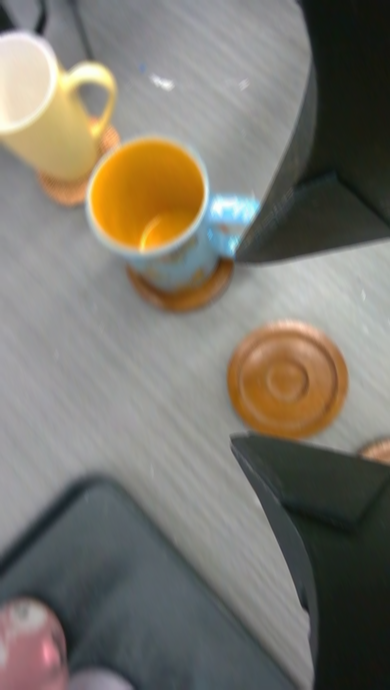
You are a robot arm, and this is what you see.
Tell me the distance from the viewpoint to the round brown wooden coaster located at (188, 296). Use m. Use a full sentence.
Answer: The depth of the round brown wooden coaster located at (188, 296) is 0.345 m.
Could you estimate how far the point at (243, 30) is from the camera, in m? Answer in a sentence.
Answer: The distance from the camera to the point at (243, 30) comes out to 0.370 m.
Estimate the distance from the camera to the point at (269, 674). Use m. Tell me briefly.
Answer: The scene depth at the point at (269, 674) is 0.312 m.
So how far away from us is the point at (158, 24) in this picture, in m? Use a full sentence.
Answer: Measured from the camera, the point at (158, 24) is 0.386 m away.
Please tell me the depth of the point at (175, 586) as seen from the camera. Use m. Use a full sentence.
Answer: Measured from the camera, the point at (175, 586) is 0.330 m away.
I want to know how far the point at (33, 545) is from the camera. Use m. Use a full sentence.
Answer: The point at (33, 545) appears at a camera distance of 0.353 m.
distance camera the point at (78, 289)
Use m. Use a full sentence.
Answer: The point at (78, 289) lies at roughly 0.373 m from the camera.
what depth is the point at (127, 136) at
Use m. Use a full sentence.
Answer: Looking through the camera, the point at (127, 136) is about 0.380 m away.
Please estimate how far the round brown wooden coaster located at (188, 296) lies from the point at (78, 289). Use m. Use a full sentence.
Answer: The vector from the round brown wooden coaster located at (188, 296) to the point at (78, 289) has a length of 0.121 m.
